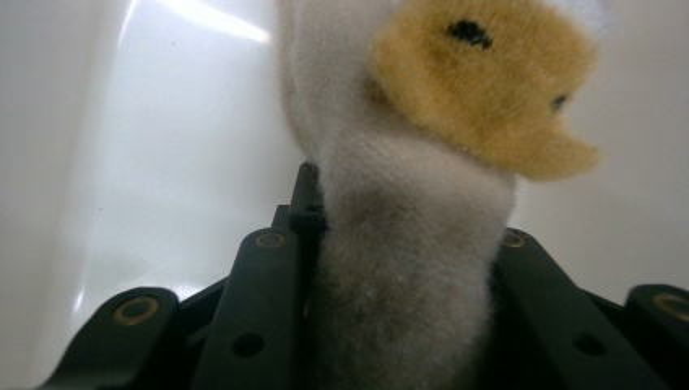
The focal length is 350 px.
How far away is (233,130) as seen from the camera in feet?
0.46

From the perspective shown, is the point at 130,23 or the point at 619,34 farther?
the point at 619,34

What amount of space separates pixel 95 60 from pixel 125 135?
0.03 m

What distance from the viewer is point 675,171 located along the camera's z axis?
0.659 ft

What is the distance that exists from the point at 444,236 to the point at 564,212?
152mm

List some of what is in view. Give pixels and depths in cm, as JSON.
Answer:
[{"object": "plush toy", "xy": [407, 244], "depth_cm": 6.5}]

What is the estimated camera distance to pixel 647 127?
0.20 meters

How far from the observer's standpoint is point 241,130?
0.461 feet

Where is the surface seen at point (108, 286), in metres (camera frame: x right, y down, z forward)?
(-0.088, 0.034, 0.130)

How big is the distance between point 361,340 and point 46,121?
13.3 cm

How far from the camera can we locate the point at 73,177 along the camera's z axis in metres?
0.13

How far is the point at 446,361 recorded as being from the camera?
0.06 m

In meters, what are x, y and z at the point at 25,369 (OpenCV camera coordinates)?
(-0.113, 0.062, 0.124)

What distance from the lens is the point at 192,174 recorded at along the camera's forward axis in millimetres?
136

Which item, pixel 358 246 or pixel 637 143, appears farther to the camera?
pixel 637 143

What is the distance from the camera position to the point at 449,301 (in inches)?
2.50

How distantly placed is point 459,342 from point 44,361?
14.6 cm

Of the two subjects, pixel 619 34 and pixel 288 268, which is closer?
pixel 288 268
